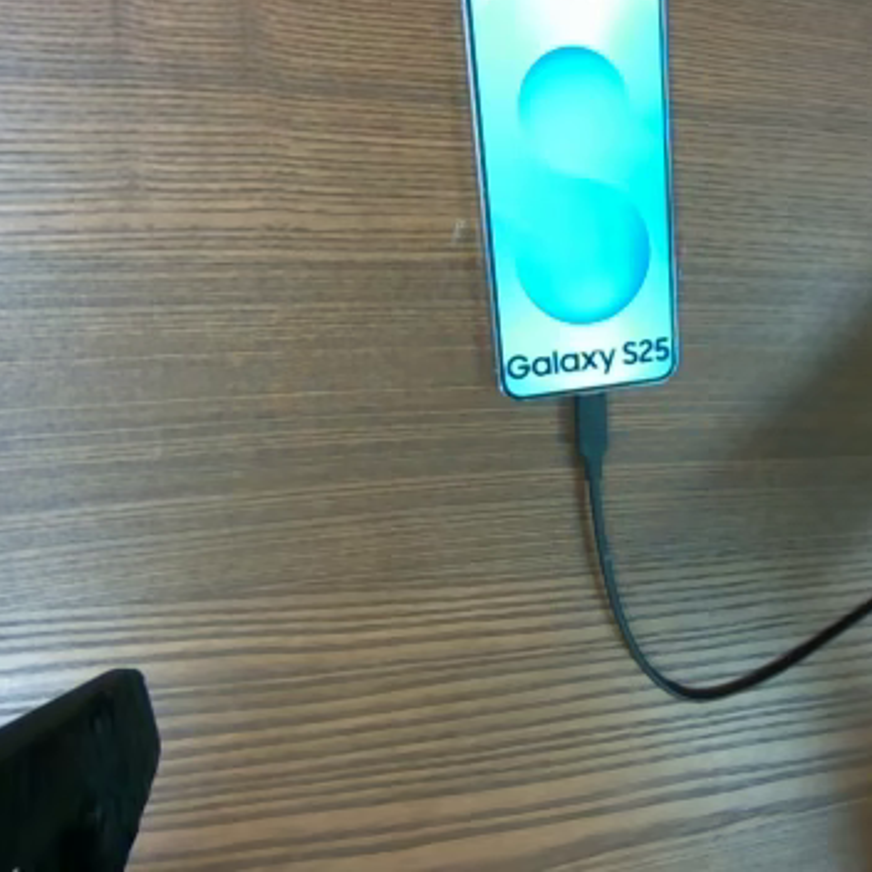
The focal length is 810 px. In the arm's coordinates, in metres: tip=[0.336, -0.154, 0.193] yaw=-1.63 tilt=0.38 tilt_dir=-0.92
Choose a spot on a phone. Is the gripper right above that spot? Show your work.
Phone: at (563, 33)
Going straight down, the gripper lands at: (381, 404)
Gap right in the picture ≈ 0.063 m
Gap up in the picture ≈ 0.127 m
Picture right, in the arm's axes = (cos(yaw), sin(yaw)) = (cos(-1.63), sin(-1.63)) = (-0.059, -0.998)
Picture up, in the arm's axes = (-sin(yaw), cos(yaw)) = (0.998, -0.059)
Move = gap right * picture right + gap up * picture up = 0.063 * (-0.059, -0.998) + 0.127 * (0.998, -0.059) = (0.123, -0.070) m
Goal = tip + move = (0.336, -0.154) + (0.123, -0.070) = (0.459, -0.224) m
Distance to move = sqrt(0.123^2 + (-0.070)^2) = 0.142 m
Lined up (within 0.02 m)? 0.142 >= 0.02, so no
